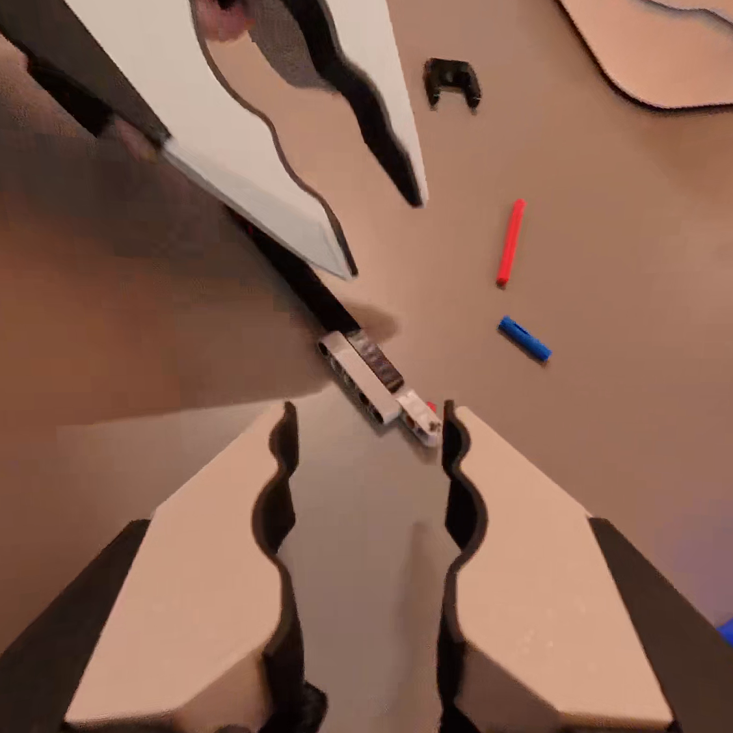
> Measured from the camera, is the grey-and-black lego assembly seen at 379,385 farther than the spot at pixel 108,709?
yes
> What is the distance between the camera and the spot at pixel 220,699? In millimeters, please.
58 mm
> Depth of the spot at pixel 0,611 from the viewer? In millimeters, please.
135 mm
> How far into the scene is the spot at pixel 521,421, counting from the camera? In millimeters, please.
197 mm
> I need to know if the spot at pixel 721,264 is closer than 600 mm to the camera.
yes
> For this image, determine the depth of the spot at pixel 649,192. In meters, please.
0.277 m
